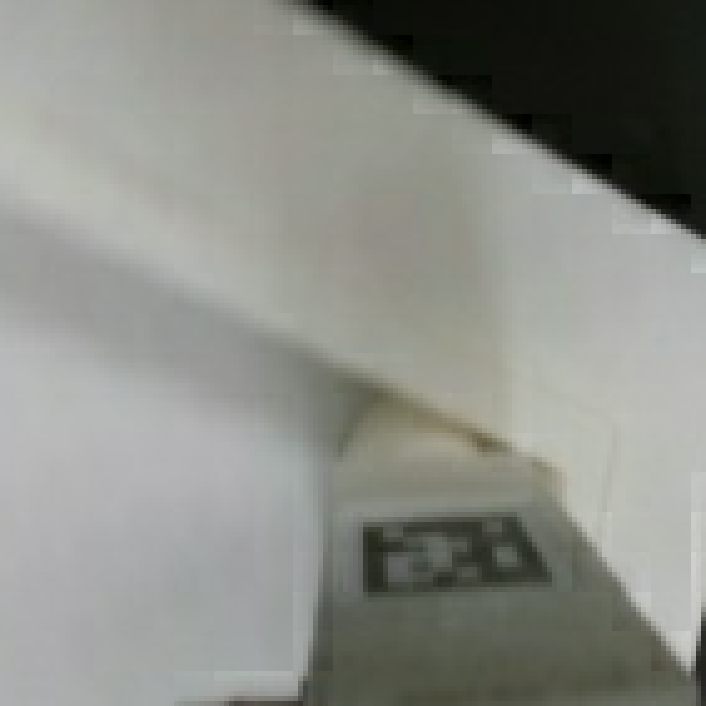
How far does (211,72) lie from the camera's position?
0.389 ft

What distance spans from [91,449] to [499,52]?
0.286 ft

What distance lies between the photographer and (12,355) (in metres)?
0.148

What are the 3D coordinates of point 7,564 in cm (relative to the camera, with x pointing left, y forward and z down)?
(6.3, 15.2, 2.2)

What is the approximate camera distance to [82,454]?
0.150m

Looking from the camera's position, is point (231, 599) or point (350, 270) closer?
point (350, 270)

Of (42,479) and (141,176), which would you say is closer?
(141,176)

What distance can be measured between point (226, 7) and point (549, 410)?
6.2 centimetres

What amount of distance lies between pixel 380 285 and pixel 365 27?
3.7 cm

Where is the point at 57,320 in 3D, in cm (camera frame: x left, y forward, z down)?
(5.3, 14.8, -0.3)

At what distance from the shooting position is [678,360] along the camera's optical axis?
127 mm

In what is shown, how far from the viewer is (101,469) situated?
0.151 metres

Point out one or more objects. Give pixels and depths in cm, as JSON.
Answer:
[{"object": "leg", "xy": [415, 430], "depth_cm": 13.3}]

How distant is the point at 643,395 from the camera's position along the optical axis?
127 millimetres

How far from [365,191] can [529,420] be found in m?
0.034

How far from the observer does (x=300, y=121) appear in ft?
0.393

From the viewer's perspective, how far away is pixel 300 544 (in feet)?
0.505
